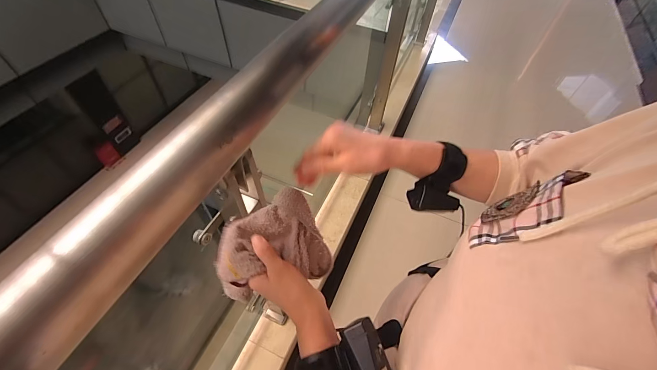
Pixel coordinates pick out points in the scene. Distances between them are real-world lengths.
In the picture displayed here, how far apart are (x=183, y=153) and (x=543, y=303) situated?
0.298 meters

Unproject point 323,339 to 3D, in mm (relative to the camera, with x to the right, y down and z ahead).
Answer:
(-6, 167, 325)

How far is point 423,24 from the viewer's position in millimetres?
2268

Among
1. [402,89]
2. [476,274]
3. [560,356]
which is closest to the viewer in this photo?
[560,356]

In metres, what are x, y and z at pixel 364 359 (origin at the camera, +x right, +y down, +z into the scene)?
(0.036, 0.177, 0.304)

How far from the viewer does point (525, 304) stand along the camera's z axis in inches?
8.09

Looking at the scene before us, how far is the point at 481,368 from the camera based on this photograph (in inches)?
8.16

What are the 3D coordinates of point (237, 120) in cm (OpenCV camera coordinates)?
(-9.5, -6.7, 31.1)

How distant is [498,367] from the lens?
19.8cm

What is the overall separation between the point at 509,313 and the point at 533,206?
9.4 centimetres

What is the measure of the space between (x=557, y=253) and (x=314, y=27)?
39.7 centimetres

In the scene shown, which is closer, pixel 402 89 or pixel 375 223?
pixel 375 223

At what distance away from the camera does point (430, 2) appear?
215.3 centimetres

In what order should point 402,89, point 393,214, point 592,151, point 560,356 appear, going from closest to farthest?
point 560,356 < point 592,151 < point 393,214 < point 402,89

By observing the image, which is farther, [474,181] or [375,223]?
[375,223]

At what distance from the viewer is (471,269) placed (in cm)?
27.1

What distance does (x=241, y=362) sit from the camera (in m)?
1.022

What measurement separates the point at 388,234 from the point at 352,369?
135.4 cm

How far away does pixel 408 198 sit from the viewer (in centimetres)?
39.7

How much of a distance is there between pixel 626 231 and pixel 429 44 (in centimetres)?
241.5

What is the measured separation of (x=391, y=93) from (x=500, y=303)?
1735 mm

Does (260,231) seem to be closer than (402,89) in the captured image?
Yes

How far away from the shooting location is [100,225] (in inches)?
8.59
